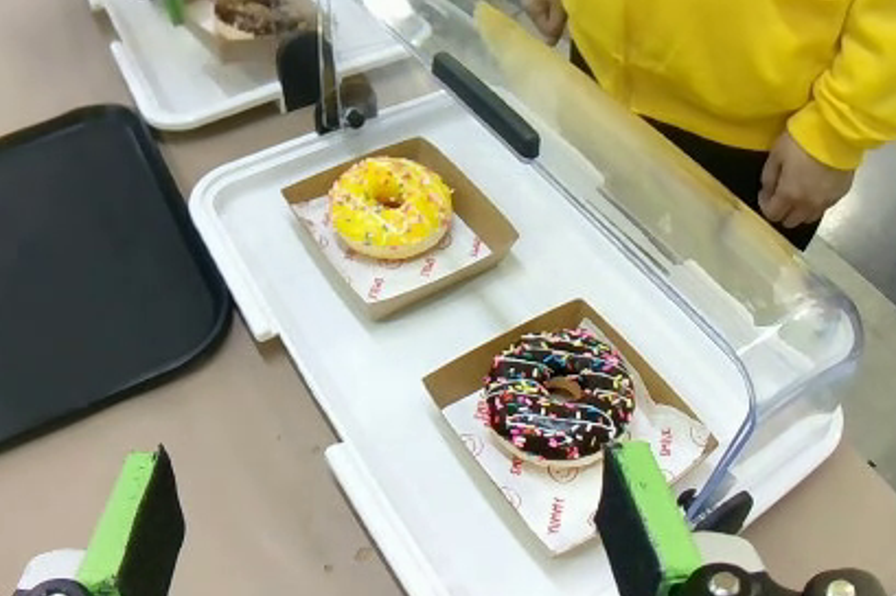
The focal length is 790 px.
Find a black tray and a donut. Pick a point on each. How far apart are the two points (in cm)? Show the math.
Black tray: at (55, 279), depth ≈ 57.9 cm
Donut: at (391, 207), depth ≈ 60.1 cm
Gap in the image plane ≈ 27.4 cm
Depth gap = 60.1 − 57.9 = 2.2 cm
Straight-line distance = √(gap in the image plane² + depth gap²) = √(27.4² + 2.2²) = 27.5 cm
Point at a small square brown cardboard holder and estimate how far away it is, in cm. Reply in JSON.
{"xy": [474, 209], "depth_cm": 60.5}
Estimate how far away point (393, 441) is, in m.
0.48
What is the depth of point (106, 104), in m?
0.73
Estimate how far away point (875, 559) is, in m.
0.41
